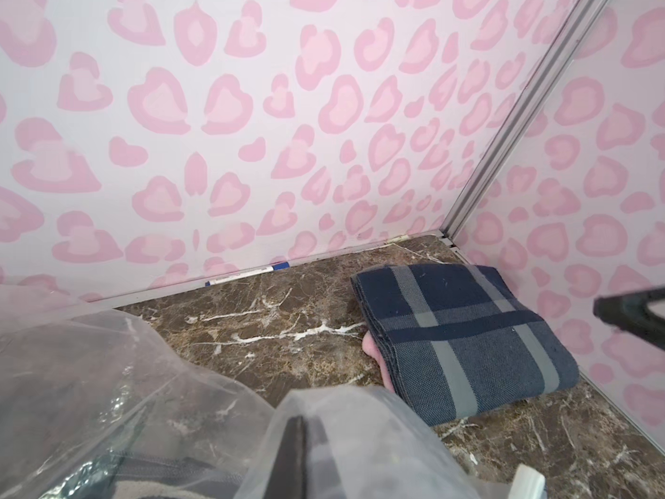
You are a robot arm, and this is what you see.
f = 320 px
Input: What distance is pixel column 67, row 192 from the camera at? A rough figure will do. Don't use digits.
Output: thirty-one centimetres
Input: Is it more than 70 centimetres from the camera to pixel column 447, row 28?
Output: no
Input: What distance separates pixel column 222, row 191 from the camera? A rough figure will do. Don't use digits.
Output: forty-two centimetres
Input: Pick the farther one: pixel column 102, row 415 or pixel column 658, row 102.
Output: pixel column 658, row 102
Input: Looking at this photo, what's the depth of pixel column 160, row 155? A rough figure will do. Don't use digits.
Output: thirty-four centimetres
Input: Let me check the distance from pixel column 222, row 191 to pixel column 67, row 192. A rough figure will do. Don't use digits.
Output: seventeen centimetres
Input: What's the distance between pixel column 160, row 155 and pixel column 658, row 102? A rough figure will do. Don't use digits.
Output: seventy centimetres
